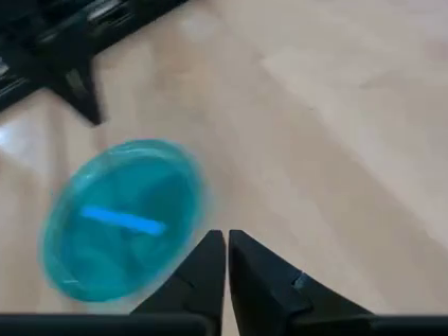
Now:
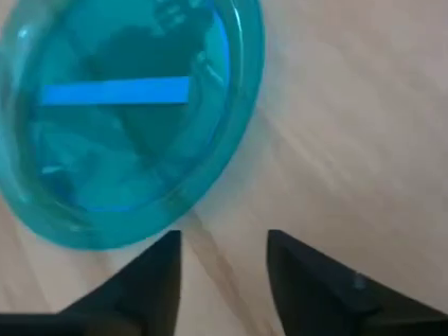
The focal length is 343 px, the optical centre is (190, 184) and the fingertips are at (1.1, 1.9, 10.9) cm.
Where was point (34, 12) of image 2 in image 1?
[98, 167]
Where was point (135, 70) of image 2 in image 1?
[140, 209]
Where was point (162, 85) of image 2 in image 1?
[151, 220]
